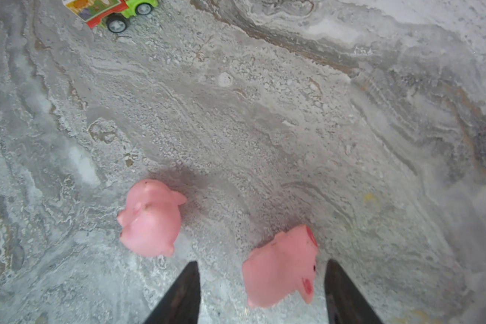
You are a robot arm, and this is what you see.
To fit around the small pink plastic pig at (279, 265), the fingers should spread 0.039 meters.
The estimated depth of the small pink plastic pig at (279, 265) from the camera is 0.130 meters.
